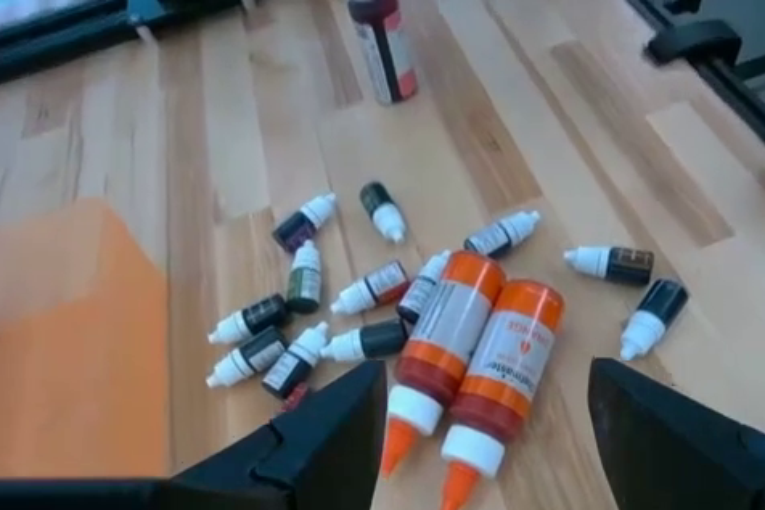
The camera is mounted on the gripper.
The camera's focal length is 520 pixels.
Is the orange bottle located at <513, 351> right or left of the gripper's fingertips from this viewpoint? right
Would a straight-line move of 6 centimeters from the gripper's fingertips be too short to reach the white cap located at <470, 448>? Yes.
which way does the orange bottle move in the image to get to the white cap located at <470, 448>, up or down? down
